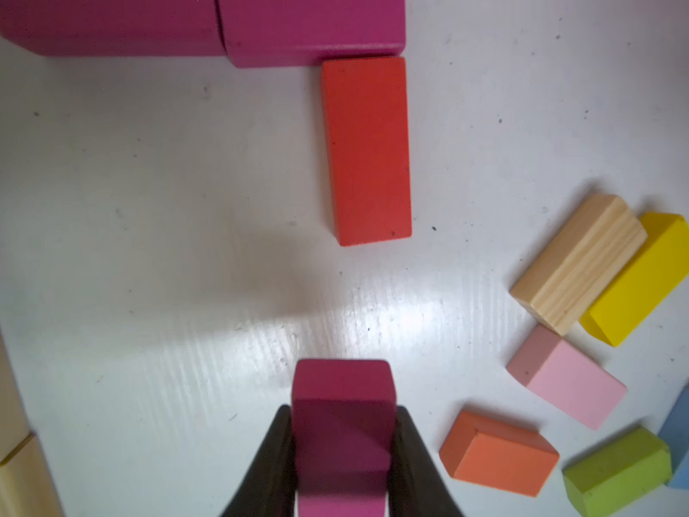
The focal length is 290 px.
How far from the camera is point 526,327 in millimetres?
150

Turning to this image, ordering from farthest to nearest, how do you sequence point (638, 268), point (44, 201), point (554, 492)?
point (554, 492)
point (638, 268)
point (44, 201)

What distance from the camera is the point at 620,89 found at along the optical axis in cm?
12.6

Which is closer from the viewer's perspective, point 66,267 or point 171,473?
point 66,267

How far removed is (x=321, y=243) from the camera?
0.12m

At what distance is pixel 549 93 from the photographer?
122 millimetres

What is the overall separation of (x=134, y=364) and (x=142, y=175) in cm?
7.4

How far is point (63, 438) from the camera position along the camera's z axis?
0.12 metres

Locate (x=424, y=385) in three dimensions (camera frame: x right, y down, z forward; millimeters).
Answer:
(41, 61, 148)

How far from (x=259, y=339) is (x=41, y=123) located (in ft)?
0.34

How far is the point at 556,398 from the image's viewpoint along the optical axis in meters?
0.15

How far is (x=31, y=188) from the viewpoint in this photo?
0.329 ft

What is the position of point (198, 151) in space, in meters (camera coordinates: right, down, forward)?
(-0.054, -0.037, 0.106)

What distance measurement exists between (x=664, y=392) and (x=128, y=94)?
12.31 inches

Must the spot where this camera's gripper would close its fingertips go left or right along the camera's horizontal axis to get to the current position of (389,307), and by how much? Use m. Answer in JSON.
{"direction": "right", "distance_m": 0.021}

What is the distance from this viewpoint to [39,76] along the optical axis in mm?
94

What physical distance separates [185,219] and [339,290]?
0.07 m

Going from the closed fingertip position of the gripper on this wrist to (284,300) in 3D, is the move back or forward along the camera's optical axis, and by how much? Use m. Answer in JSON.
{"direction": "forward", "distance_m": 0.030}

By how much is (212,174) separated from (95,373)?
0.09 metres

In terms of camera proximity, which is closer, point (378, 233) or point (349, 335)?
point (378, 233)

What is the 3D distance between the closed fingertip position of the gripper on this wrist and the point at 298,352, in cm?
4.4

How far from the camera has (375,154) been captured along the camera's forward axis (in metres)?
0.10

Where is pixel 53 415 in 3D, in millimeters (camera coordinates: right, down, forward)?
(-123, 62, 121)

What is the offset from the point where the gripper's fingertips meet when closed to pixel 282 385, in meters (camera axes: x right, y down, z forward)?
(-0.029, 0.006, 0.040)

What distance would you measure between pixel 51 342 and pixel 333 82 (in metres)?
0.14

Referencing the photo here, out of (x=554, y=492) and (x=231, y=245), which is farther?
(x=554, y=492)

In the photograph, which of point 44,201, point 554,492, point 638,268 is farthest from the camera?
point 554,492
